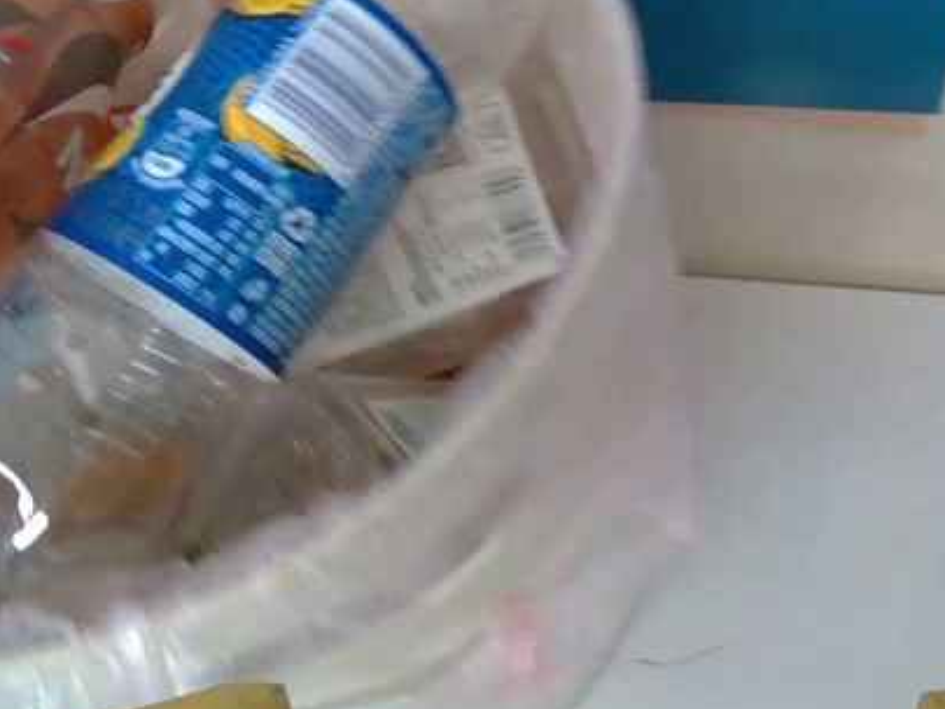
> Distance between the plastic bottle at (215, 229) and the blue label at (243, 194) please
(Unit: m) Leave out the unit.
0.01
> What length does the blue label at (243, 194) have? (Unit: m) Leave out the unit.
0.08
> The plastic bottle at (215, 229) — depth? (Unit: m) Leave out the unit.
0.18
